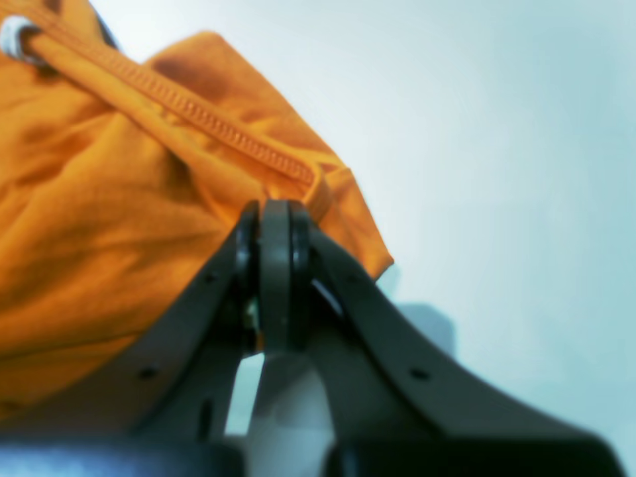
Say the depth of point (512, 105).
15 cm
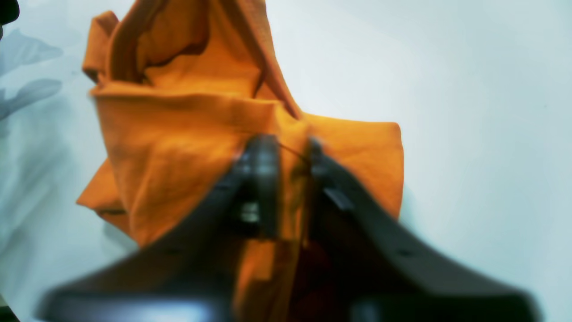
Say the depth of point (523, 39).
21 cm
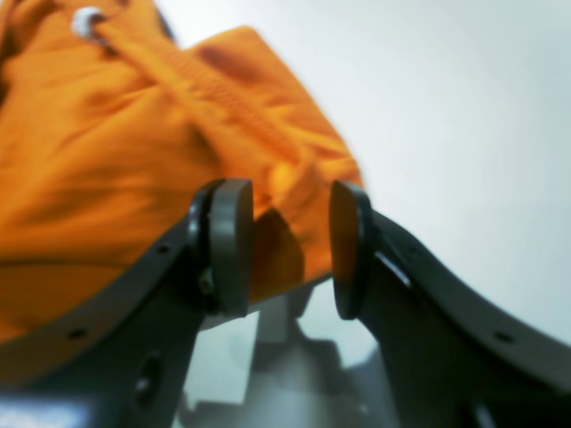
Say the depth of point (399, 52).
15 cm
